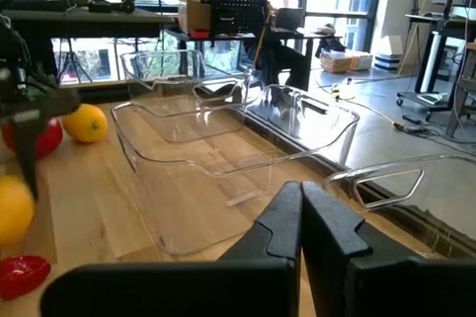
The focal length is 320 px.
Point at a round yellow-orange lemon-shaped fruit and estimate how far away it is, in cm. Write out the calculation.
Position in the image: (84, 123)
Opposite edges: (70, 135), (103, 113)
Size in pixels = √((103 − 70)² + (135 − 113)²) = 40 px
Actual size ≈ 5.7 cm
Depth = focal length × actual size / size in pixels = 320 × 5.7 / 40 = 45.6 cm
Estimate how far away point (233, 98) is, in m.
0.701
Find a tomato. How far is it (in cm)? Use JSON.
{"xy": [44, 149], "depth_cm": 43.9}
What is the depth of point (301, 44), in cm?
350.6
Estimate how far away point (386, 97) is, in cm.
422.7
